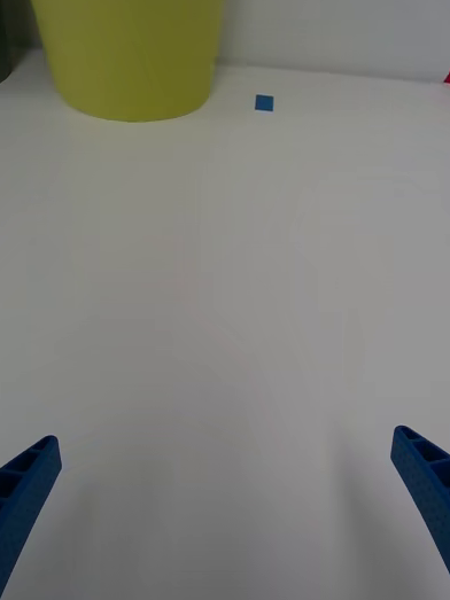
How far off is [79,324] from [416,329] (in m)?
0.195

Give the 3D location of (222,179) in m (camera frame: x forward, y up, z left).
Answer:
(0.367, 0.097, 0.002)

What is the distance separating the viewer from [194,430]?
0.211m

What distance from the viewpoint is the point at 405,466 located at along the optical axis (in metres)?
0.135

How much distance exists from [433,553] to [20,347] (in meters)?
0.218

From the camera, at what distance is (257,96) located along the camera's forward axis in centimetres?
48.5

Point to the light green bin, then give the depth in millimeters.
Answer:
(124,28), 364 millimeters

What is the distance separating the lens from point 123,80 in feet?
1.297

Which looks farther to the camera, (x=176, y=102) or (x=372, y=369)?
(x=176, y=102)

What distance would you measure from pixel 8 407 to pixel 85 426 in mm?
39

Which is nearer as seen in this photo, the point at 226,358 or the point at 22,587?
the point at 22,587

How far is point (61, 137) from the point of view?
395 mm

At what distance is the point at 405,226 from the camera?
1.119ft

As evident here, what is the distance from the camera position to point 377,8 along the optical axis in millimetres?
505

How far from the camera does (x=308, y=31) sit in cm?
52.2

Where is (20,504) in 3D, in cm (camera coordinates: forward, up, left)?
(11.2, -5.2, 5.2)

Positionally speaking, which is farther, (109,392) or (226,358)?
(226,358)

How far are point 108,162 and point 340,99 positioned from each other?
277 millimetres
